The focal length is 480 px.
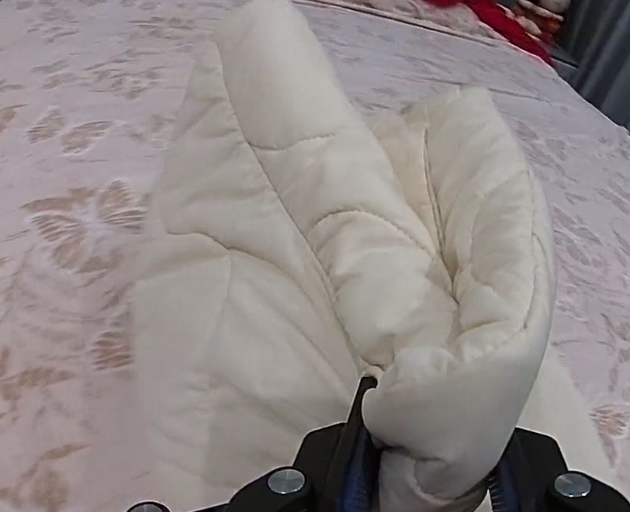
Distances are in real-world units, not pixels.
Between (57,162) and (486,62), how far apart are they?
1161 millimetres

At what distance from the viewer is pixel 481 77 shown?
109.2 cm

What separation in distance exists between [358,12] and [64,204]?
3.702 ft

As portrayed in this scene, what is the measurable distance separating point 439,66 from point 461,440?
1.13 metres

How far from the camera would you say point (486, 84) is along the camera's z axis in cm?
104.7

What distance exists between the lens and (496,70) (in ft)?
3.89

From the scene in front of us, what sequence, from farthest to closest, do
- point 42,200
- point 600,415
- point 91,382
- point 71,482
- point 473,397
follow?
point 42,200
point 600,415
point 91,382
point 71,482
point 473,397

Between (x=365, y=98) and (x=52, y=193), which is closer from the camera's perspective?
(x=52, y=193)

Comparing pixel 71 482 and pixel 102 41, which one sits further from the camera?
pixel 102 41

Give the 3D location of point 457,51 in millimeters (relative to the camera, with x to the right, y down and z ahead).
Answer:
(379, -587, 1232)

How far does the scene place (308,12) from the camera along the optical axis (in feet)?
3.77

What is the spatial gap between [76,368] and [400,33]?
1.20 metres

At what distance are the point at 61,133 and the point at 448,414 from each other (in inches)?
23.81

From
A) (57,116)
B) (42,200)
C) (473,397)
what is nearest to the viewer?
(473,397)

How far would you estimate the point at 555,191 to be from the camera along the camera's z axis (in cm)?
70.2

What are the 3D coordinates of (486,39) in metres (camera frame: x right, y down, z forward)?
(0.542, -0.739, 1.419)

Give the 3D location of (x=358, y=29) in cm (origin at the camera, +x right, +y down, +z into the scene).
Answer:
(8.6, -58.2, 113.5)

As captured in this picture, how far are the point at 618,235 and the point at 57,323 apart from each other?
75.3 cm

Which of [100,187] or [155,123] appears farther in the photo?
[155,123]

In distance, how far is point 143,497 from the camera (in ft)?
0.86

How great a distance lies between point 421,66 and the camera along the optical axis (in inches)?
40.22

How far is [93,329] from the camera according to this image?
1.153 feet

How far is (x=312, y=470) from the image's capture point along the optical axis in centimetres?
8.2
